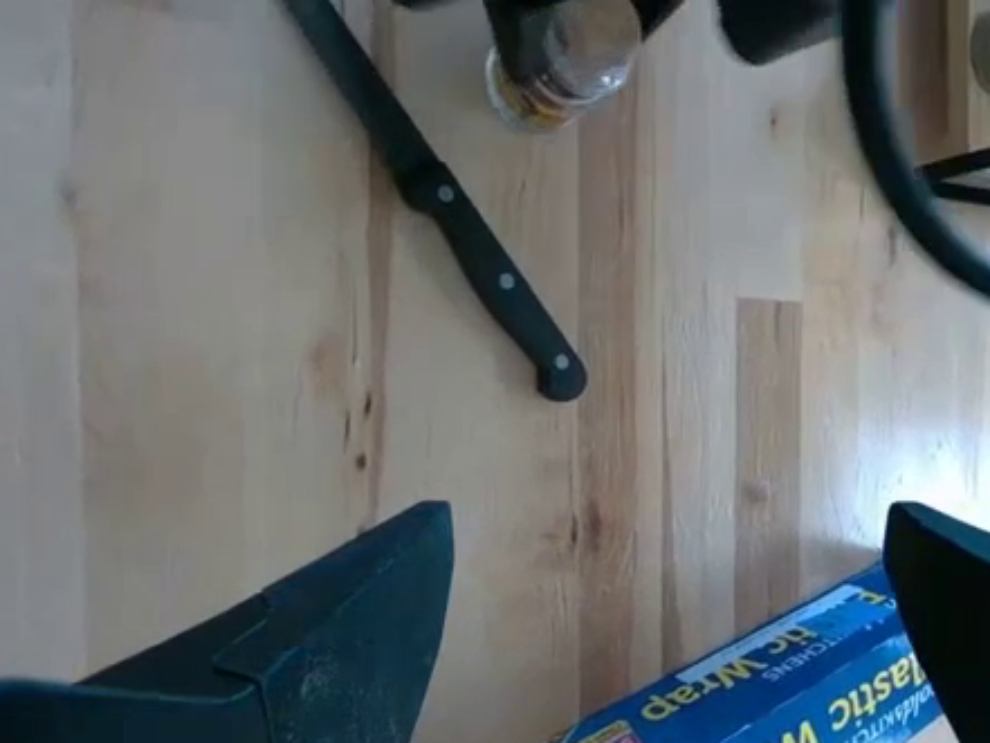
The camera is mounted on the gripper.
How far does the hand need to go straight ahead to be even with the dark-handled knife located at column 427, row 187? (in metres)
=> 0.182
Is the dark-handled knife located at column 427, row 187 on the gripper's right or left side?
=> left
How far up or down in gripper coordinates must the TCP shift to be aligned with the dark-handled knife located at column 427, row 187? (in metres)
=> up 0.037
